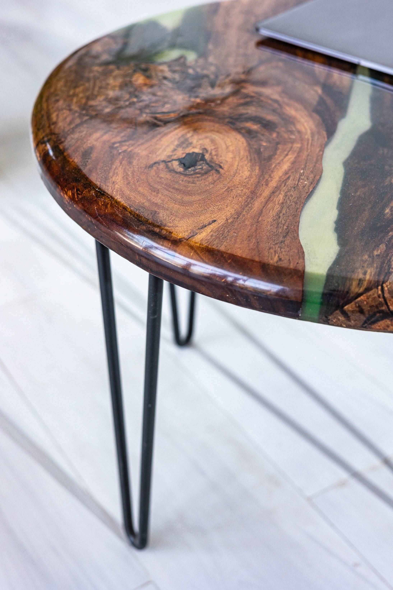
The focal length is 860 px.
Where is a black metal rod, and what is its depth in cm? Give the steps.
Position in the image: (147, 399)
Endpoints: (105, 246), (140, 548)
Apparent size = √((140 − 105)² + (548 − 246)²) = 304 px
Real size ≈ 36.0 cm
Distance = focal length × real size ÷ apparent size = 860 × 36.0 ÷ 304 = 101.8 cm
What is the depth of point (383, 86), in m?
1.010
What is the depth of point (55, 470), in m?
1.305
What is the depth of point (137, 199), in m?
0.824
